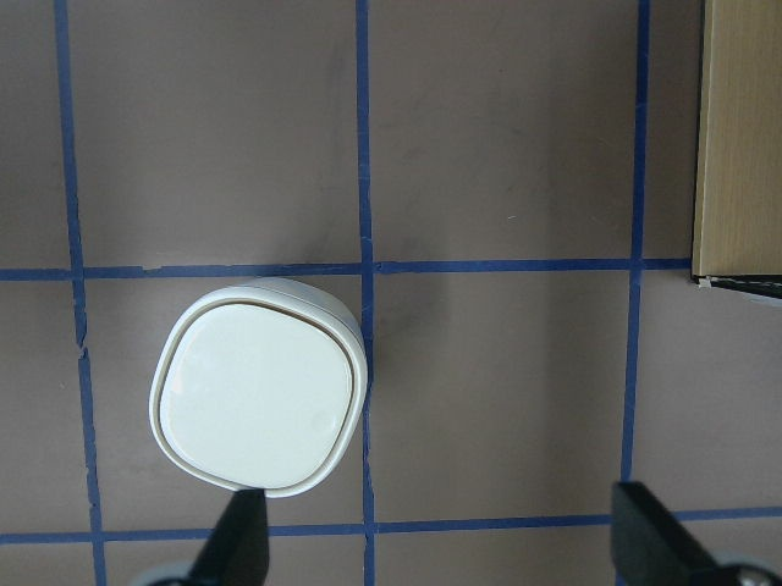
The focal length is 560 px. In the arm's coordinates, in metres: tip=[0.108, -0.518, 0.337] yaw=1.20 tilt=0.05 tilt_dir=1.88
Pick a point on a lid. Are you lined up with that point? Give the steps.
Lid: pixel (257, 399)
Where the gripper would land: (394, 335)
Gap right in the image: about -0.092 m
Gap up in the image: about -0.019 m
Image right, in the arm's axes = (cos(yaw), sin(yaw)) = (cos(1.20), sin(1.20)) = (0.362, 0.932)
Image up, in the arm's axes = (-sin(yaw), cos(yaw)) = (-0.932, 0.362)
Move = gap right * image right + gap up * image up = -0.092 * (0.362, 0.932) + (-0.019) * (-0.932, 0.362) = (-0.016, -0.093) m
Goal = tip + move = (0.108, -0.518) + (-0.016, -0.093) = (0.092, -0.611) m
Length of the move = sqrt((-0.016)^2 + (-0.093)^2) = 0.094 m
Lined up (within 0.02 m)? 0.094 >= 0.02, so no
